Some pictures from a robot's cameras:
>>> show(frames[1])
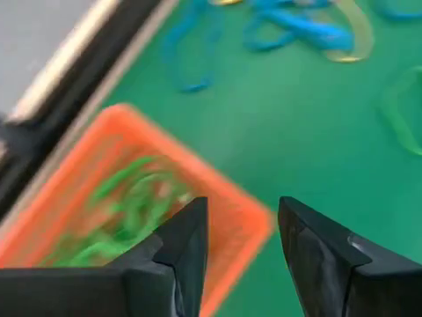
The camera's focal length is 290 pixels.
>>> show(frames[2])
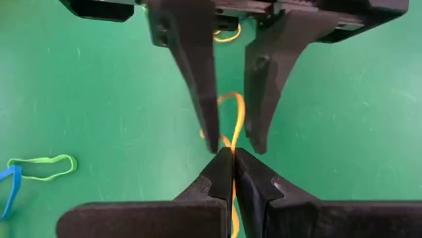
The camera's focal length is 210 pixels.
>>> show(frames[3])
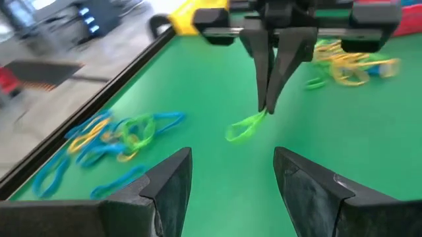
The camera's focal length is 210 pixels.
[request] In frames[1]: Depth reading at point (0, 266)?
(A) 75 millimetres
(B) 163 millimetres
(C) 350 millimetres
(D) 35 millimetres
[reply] B
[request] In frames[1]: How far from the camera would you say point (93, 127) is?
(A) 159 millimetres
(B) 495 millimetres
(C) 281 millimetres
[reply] A
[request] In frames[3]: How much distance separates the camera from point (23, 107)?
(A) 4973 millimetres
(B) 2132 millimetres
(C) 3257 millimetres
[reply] B
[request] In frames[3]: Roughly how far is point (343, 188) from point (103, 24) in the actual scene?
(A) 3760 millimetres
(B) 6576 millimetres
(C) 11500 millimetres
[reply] A
